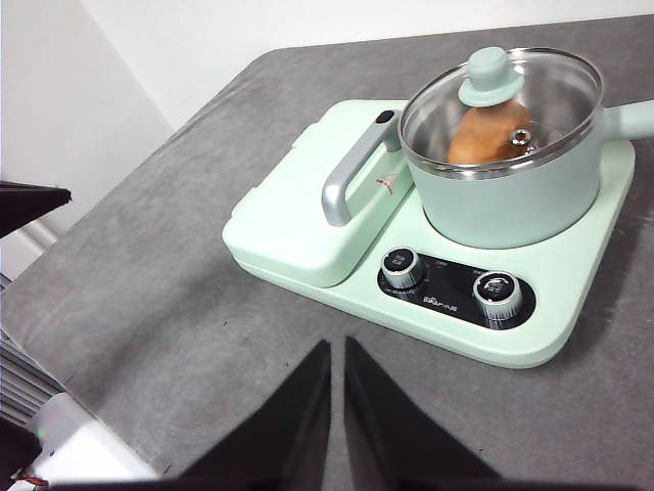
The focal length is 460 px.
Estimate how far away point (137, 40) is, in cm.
134.0
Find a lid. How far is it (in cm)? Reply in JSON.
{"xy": [555, 84], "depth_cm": 36.9}
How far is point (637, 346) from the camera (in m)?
0.350
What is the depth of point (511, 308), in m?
0.338
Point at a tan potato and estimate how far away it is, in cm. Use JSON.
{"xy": [482, 138], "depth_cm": 36.4}
